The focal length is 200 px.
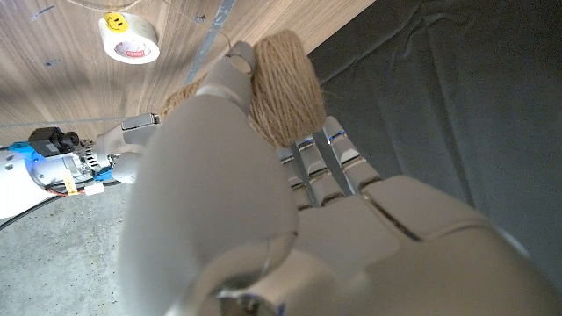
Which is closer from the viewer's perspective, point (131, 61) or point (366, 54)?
point (131, 61)

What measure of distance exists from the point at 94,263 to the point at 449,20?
1066 mm

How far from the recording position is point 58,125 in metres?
0.496

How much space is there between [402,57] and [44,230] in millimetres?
1020

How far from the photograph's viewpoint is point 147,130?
30.9 centimetres

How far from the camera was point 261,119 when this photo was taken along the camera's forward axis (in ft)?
0.362

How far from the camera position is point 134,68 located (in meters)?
0.366

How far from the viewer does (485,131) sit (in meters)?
0.287

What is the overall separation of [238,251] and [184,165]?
0.024 meters

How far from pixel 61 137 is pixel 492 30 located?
23.41 inches

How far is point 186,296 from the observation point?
0.129 ft

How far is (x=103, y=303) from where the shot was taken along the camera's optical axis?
64.9 cm

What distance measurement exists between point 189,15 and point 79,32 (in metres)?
0.145

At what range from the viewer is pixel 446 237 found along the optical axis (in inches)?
2.03

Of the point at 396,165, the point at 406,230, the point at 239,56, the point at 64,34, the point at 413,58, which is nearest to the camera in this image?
the point at 406,230

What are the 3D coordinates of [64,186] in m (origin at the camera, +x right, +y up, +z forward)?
(-0.293, -0.030, 0.269)

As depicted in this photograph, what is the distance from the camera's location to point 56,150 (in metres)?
0.252

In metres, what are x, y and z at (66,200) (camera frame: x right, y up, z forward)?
(-0.673, -0.110, 0.625)

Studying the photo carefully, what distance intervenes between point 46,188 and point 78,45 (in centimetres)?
19.0

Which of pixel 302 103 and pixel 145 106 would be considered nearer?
pixel 302 103

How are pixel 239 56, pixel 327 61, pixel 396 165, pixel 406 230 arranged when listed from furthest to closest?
pixel 327 61 → pixel 396 165 → pixel 239 56 → pixel 406 230

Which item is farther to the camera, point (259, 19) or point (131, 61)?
point (259, 19)

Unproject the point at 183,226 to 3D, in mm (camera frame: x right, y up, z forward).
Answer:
(-21, -13, 43)
